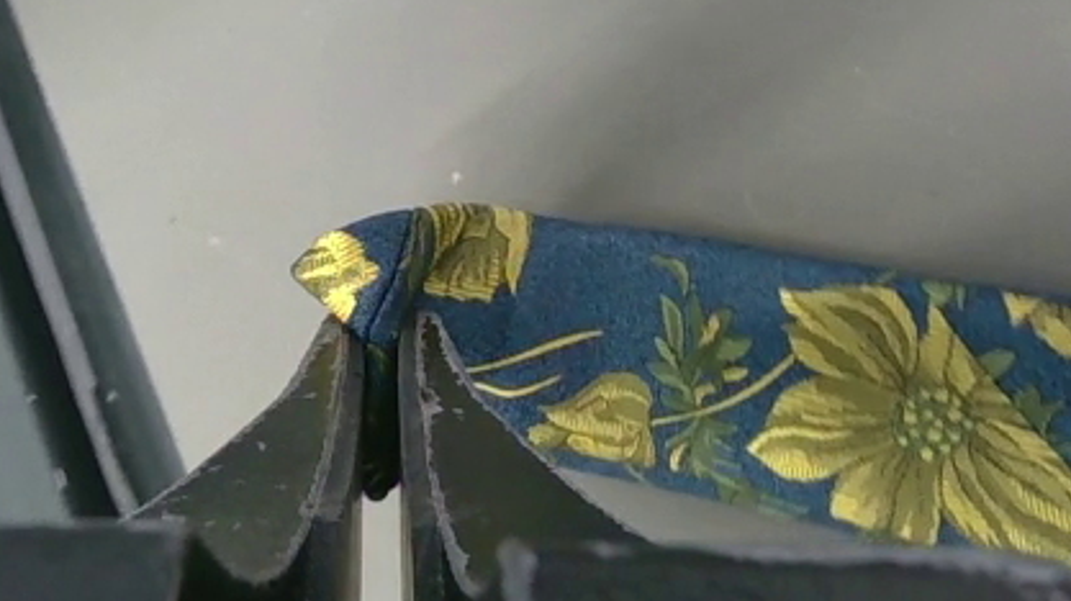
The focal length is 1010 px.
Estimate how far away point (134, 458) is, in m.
0.24
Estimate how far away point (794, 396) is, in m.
0.14
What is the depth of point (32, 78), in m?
0.26
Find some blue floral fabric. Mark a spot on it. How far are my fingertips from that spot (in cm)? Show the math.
Where the fingertips would meet: at (388, 335), depth ≈ 14.9 cm
Blue floral fabric: at (889, 407), depth ≈ 13.2 cm
Forward = object depth − fingertip depth = 13.2 − 14.9 = -1.7 cm
Right of the fingertips ≈ 6.7 cm
Down from the fingertips ≈ 0.7 cm
Total distance = √(forward² + right² + down²) = √((-1.7)² + 6.7² + 0.7²) = 6.9 cm
